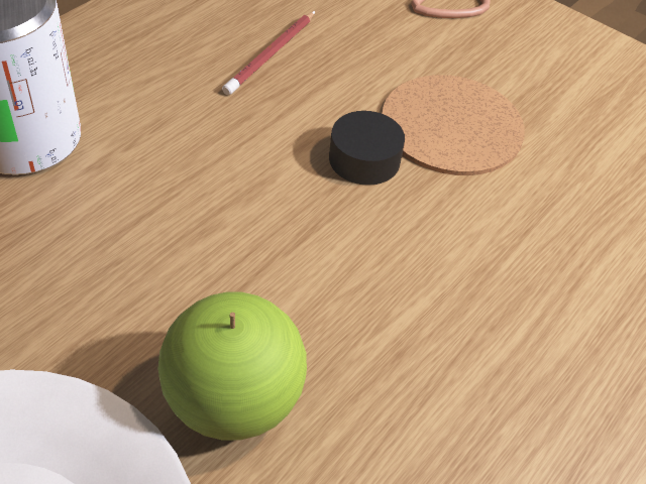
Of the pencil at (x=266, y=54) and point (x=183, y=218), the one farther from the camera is the pencil at (x=266, y=54).
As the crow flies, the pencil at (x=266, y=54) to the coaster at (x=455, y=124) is 0.151 metres.
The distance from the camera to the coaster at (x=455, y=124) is 0.605 metres.
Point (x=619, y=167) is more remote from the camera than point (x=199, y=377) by 0.200 metres.
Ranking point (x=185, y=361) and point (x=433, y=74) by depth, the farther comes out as point (x=433, y=74).
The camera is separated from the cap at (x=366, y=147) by 0.555 metres.
